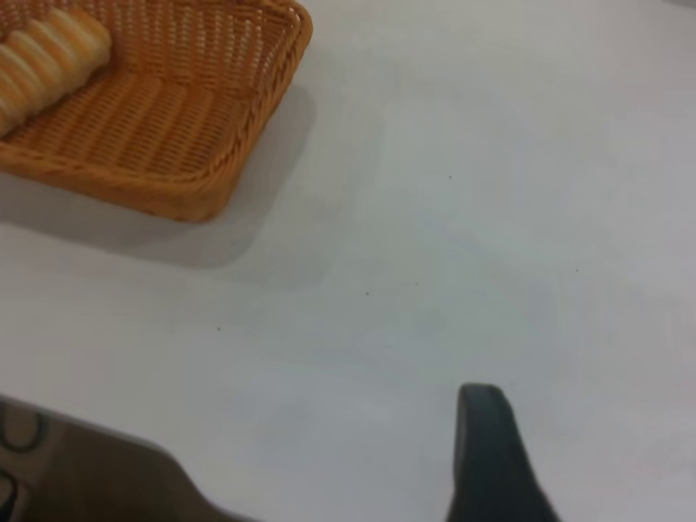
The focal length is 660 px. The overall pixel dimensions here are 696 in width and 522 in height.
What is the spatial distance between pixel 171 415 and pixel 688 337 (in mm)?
359

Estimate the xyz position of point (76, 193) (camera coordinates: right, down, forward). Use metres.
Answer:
(-0.190, -0.053, 0.478)

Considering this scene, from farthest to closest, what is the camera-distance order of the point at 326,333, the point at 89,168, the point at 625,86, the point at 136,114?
the point at 625,86, the point at 136,114, the point at 326,333, the point at 89,168

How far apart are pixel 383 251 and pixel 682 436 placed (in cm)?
23.4

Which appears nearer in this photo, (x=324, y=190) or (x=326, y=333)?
(x=326, y=333)

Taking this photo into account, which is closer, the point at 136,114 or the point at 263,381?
the point at 263,381

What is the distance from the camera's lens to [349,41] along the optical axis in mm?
607

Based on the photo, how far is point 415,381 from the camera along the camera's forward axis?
1.464ft

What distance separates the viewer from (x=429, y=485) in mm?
413

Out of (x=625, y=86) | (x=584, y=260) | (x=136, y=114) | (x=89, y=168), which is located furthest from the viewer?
(x=625, y=86)

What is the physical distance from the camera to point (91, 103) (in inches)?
21.44

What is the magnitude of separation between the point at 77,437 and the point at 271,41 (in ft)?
1.07

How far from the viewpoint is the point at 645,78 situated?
597mm

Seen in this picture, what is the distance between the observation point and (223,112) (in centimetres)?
54.4

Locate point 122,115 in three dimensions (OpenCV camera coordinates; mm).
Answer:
(-178, -122, 539)

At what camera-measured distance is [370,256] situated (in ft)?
1.62

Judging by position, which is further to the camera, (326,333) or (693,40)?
(693,40)

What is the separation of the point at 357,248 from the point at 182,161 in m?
0.15

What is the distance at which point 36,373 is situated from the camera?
1.442 ft

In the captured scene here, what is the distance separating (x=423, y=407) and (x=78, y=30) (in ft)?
1.29

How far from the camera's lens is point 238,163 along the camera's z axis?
1.376 ft

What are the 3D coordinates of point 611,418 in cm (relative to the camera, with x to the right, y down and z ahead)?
(17.7, 10.0, 43.8)

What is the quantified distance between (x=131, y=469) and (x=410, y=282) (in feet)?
0.74
